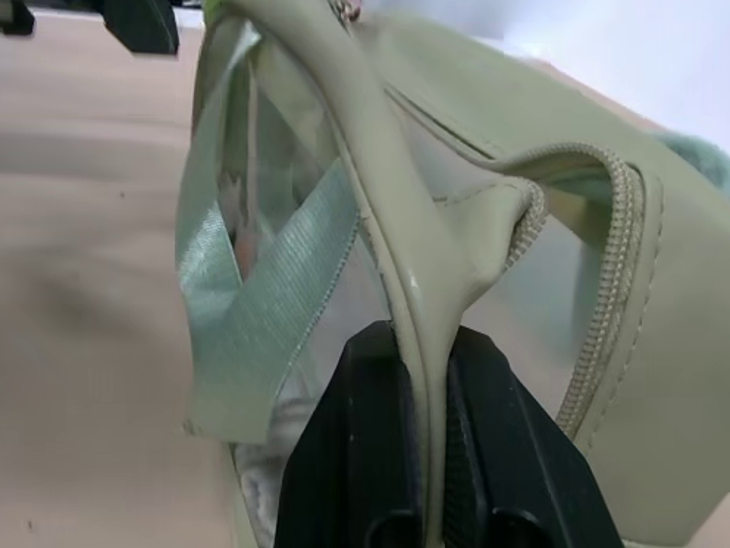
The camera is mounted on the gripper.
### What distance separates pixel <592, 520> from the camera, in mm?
60 mm

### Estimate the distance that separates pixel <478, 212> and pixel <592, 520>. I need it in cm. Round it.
5 cm

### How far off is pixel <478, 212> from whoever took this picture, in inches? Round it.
4 in

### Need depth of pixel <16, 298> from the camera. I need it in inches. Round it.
10 in

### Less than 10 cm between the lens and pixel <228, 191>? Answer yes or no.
no

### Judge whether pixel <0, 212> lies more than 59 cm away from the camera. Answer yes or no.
no

